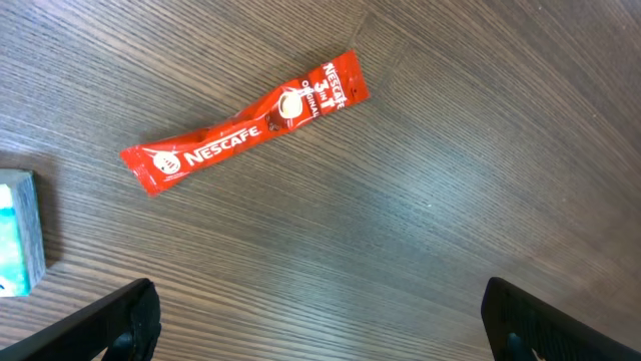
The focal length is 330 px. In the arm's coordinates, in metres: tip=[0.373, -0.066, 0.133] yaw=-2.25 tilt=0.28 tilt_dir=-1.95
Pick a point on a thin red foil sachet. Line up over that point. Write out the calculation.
Thin red foil sachet: at (331, 88)
Spot straight below the gripper: (265, 156)
Gap right in the image ≈ 0.042 m
Gap up in the image ≈ 0.045 m
Image right, in the arm's axes = (cos(yaw), sin(yaw)) = (cos(-2.25), sin(-2.25)) = (-0.628, -0.778)
Image up, in the arm's axes = (-sin(yaw), cos(yaw)) = (0.778, -0.628)
Move = gap right × image right + gap up × image up = 0.042 × (-0.628, -0.778) + 0.045 × (0.778, -0.628) = (0.009, -0.061) m
Goal = tip + move = (0.373, -0.066) + (0.009, -0.061) = (0.382, -0.127) m
Length of the move = √(0.009² + (-0.061)²) = 0.062 m
Lined up to begin with (within 0.02 m)? 0.062 ≥ 0.02, so no
